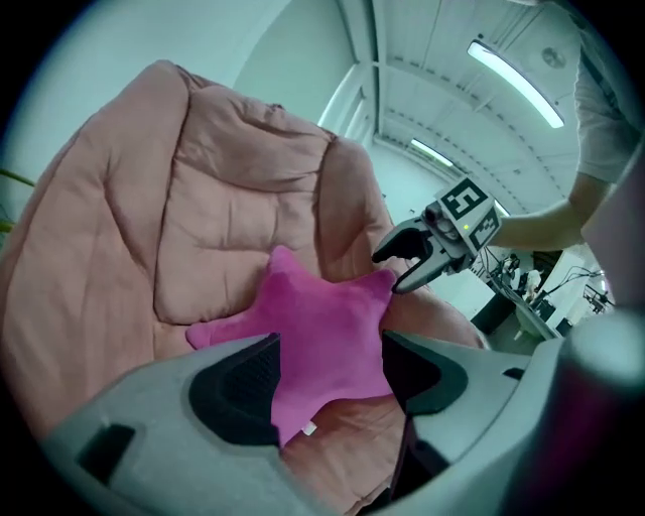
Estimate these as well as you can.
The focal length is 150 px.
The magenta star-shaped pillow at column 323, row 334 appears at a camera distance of 7.8 inches.
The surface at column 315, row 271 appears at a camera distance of 14.6 inches.
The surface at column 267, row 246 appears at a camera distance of 13.1 inches.
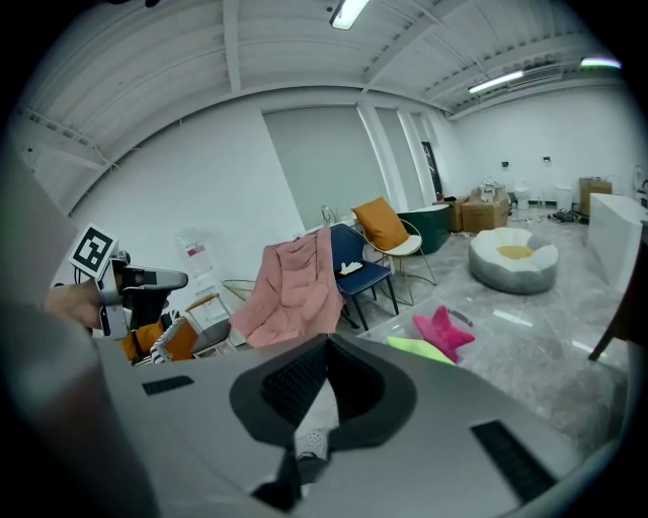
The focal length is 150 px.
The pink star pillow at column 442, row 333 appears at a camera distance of 24.5 inches.
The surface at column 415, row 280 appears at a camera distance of 58.8 inches.
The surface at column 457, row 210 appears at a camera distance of 76.8 inches.
